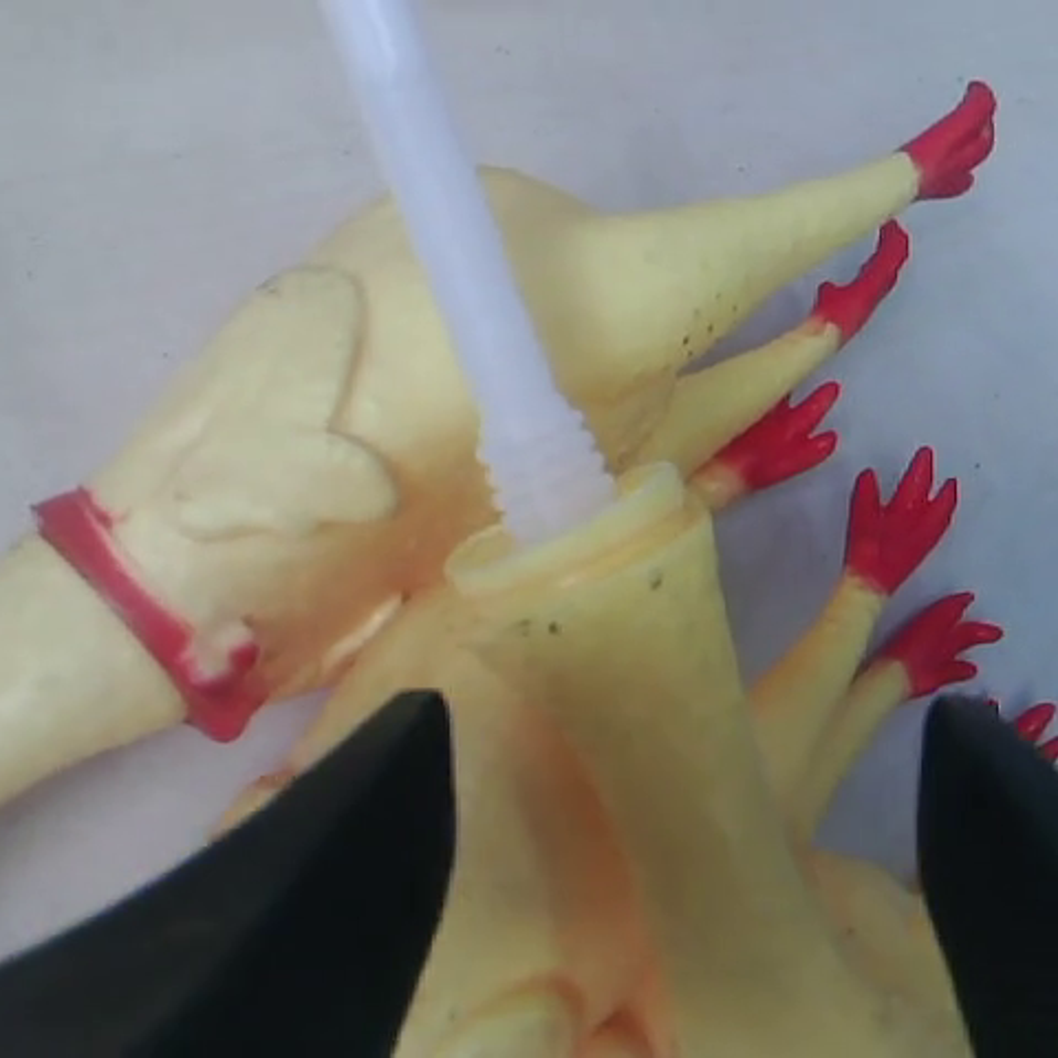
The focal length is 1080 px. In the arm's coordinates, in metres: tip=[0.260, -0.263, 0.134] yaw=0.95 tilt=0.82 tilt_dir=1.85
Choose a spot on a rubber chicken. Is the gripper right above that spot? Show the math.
Rubber chicken: pixel (298, 486)
Going straight down, the gripper lands at: (459, 765)
Error right in the picture ~ -0.029 m
Error up in the picture ~ 0.042 m
Picture right, in the arm's axes = (cos(yaw), sin(yaw)) = (cos(0.95), sin(0.95)) = (0.582, 0.813)
Picture up, in the arm's axes = (-sin(yaw), cos(yaw)) = (-0.813, 0.582)
Move = error right * picture right + error up * picture up = -0.029 * (0.582, 0.813) + 0.042 * (-0.813, 0.582) = (-0.051, 0.001) m
New position = tip + move = (0.260, -0.263) + (-0.051, 0.001) = (0.209, -0.262) m
Distance to move = sqrt((-0.051)**2 + 0.001**2) = 0.051 m
Lined up (within 0.02 m)? 0.051 >= 0.02, so no
